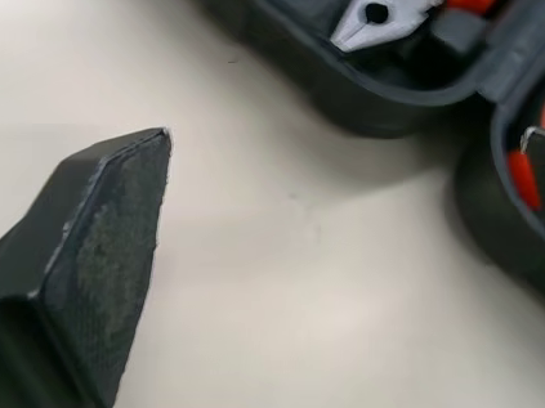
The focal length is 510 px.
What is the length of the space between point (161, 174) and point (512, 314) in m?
0.10

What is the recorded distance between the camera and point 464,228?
0.492 feet

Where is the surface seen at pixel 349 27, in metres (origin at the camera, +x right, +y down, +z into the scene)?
(0.024, -0.054, 0.152)

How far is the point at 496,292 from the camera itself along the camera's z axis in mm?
140

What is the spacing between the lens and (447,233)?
14.8cm

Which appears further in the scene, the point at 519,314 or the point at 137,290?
the point at 519,314

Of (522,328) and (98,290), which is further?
(522,328)

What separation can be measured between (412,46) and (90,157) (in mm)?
125

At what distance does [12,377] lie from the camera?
0.06 m

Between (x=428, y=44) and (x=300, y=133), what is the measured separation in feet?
0.18

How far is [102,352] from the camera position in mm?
68

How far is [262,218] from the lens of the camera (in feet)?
0.46

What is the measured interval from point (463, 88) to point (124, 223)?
0.11 m

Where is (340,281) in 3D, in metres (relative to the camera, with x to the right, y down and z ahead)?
(0.019, 0.021, 0.137)

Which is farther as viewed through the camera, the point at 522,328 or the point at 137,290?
the point at 522,328

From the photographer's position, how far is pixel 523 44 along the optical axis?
0.16m

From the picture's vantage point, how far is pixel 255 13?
0.489ft

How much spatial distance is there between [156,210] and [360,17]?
10.0 centimetres

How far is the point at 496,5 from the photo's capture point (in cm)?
17.6

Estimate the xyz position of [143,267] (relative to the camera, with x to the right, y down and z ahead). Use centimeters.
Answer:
(-2.1, 1.0, 8.4)

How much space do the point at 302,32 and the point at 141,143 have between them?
0.253 feet
